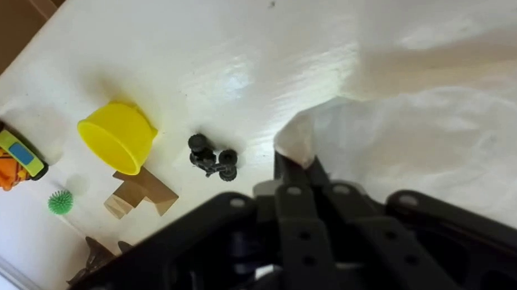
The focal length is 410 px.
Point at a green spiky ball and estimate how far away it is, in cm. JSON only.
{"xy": [61, 198], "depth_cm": 65.7}
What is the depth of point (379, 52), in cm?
17.1
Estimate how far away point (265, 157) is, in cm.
27.9
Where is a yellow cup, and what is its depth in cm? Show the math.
Location: (117, 133)
Edges: (96, 111), (145, 160)
Span in the image = √((145 − 96)² + (160 − 111)²) = 69 px
True span ≈ 5.3 cm
Depth = focal length × true span / span in the image = 410 × 5.3 / 69 = 31.5 cm
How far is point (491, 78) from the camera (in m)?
0.153
